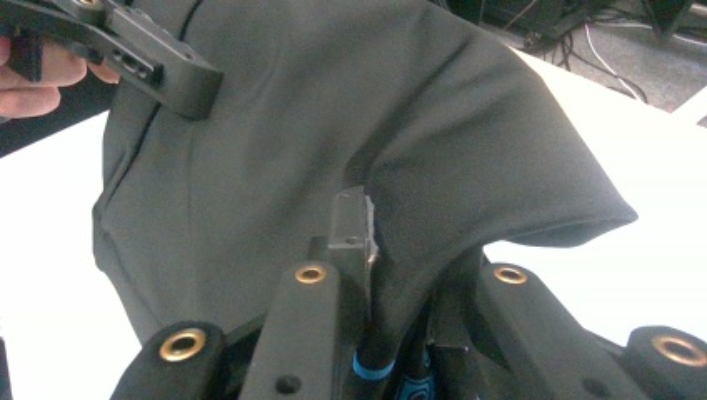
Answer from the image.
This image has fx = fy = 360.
For this image, determine the depth of point (87, 332). Use centimeters. Round it.
Close to 26 cm.
How far back from the lens is point (361, 145), in centimeters? Round it.
It's 11 cm away.
Is the separation between point (641, 100) and the camera under 300 cm? True or false?
True
Can you see whether point (50, 279) or point (47, 65) is farther from the camera?
point (50, 279)
Find the distance between point (552, 260) and the camera. Use centimeters. Round it.
It's about 26 cm away.
Depth to point (199, 369), please. Use centimeters. Round it.
Looks like 5 cm.
